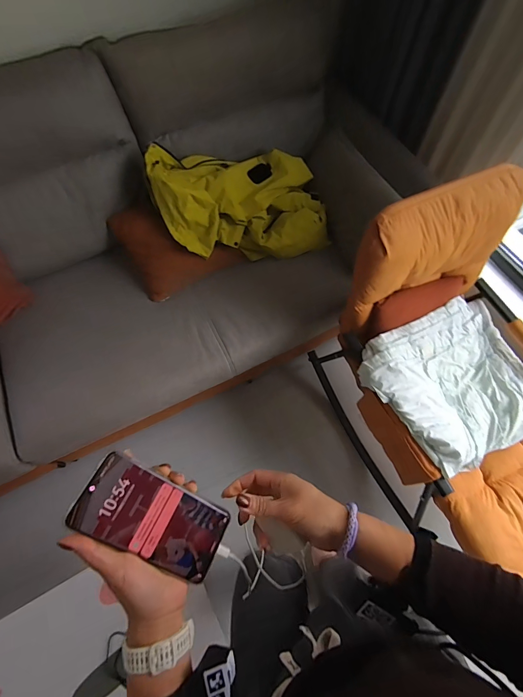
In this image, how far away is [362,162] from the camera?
1.203 m

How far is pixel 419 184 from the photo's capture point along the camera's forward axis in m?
1.180

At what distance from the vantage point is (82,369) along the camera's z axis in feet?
3.803

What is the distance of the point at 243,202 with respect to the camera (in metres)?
1.211

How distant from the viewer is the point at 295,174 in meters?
1.250

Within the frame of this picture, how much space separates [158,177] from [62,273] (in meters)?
0.526

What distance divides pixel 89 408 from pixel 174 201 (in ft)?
2.500

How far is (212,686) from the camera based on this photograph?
308mm

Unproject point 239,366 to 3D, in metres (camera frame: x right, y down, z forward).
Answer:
(-0.077, 0.065, 1.195)

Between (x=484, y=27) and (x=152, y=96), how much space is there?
1.016m

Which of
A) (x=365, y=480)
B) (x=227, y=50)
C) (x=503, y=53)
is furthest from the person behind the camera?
(x=365, y=480)

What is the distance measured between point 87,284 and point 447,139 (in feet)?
4.643

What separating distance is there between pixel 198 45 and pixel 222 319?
34.23 inches

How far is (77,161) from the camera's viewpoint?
3.637 feet

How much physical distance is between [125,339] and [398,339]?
36.16 inches

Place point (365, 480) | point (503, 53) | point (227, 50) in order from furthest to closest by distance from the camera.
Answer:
point (365, 480) > point (227, 50) > point (503, 53)

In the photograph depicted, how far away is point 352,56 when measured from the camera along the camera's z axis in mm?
1255

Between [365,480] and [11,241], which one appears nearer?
[11,241]

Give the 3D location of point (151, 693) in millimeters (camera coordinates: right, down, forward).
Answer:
(-98, 309, 299)

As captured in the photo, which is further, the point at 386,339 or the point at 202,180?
the point at 202,180

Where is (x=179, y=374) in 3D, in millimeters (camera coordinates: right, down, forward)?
(-291, 91, 1184)

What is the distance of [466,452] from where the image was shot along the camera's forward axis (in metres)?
0.953

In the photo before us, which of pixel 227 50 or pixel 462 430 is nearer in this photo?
pixel 462 430
